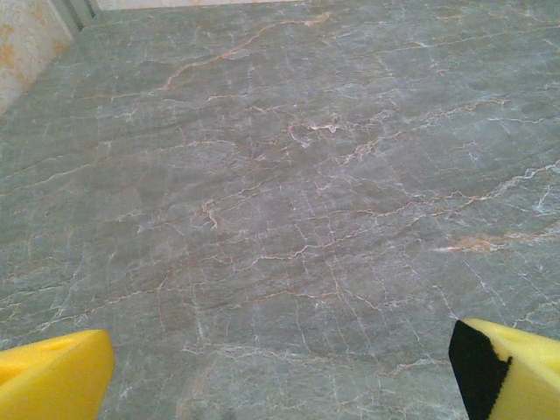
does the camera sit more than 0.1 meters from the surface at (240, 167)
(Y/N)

Y

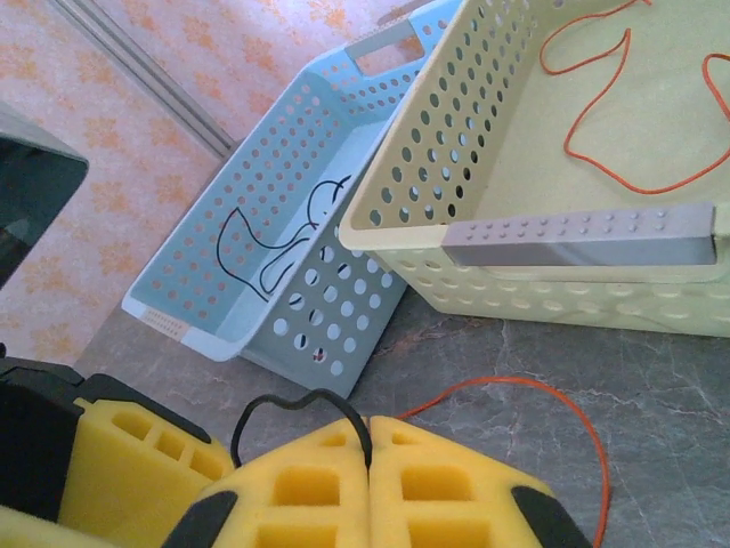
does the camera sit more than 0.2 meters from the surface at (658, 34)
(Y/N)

Y

